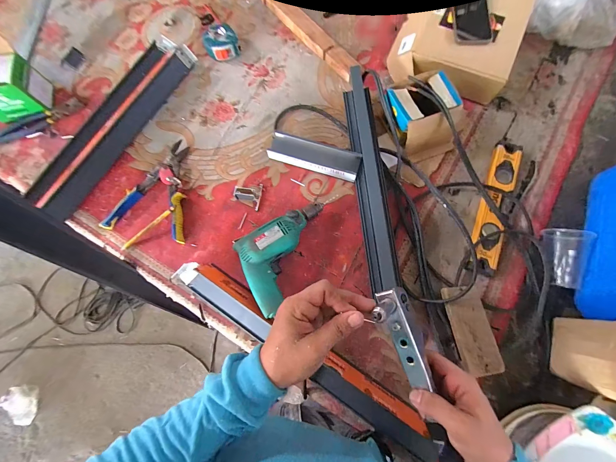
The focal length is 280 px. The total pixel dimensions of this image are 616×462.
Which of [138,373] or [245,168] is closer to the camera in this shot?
[245,168]

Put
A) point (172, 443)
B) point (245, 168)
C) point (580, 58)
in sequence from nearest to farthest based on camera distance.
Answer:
point (172, 443)
point (245, 168)
point (580, 58)

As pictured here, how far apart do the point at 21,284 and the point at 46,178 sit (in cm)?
117.0

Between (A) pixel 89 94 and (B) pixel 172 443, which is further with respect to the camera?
(A) pixel 89 94

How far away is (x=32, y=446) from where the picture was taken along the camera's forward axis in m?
1.159

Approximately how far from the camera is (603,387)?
38.5 cm

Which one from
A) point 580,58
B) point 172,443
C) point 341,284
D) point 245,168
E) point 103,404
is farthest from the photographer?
point 103,404

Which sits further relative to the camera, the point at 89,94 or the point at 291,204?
the point at 89,94

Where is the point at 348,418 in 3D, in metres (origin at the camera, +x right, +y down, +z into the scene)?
(0.070, 0.321, 0.474)

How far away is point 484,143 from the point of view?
623mm

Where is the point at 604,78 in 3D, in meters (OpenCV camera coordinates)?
(0.704, -0.360, 0.656)

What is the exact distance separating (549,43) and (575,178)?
369 mm

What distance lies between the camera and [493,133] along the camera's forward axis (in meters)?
0.628

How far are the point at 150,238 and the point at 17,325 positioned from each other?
1.383 meters

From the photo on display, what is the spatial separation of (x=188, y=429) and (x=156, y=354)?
1.193 meters

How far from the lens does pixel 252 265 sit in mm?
495

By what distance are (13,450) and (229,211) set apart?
1531 millimetres

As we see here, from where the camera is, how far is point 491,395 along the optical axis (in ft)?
1.585

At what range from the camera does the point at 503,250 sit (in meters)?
0.553

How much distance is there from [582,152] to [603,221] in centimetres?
21.2

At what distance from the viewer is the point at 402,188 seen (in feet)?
1.882

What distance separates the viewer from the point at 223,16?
2.397 feet

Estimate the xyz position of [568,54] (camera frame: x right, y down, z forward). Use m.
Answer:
(0.639, -0.432, 0.679)
